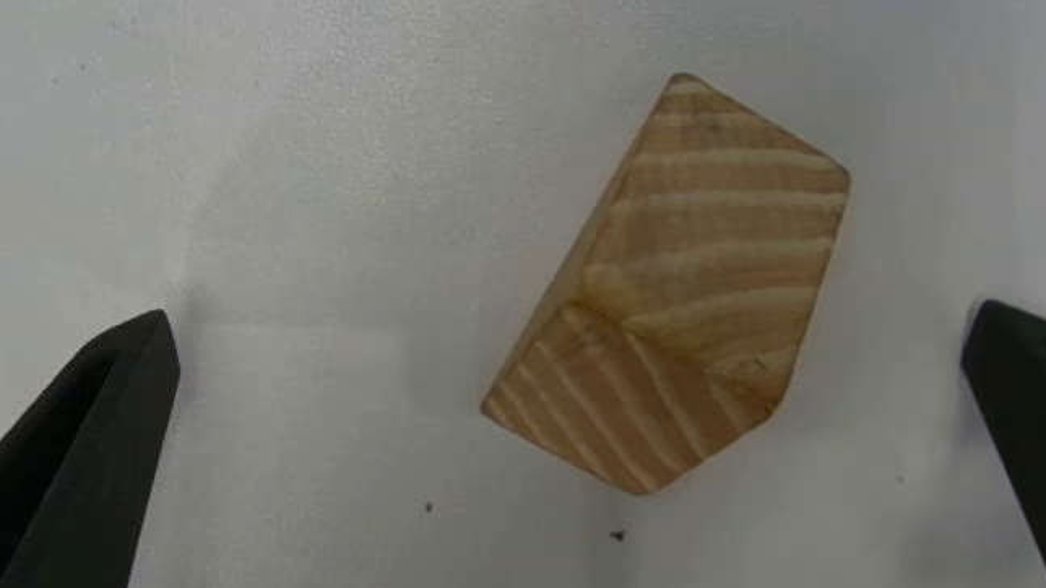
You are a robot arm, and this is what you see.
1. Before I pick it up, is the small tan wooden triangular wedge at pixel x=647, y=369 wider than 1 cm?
yes
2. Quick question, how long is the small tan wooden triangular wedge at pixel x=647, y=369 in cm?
4.7 cm
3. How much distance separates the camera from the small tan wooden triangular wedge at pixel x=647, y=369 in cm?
11.0 cm
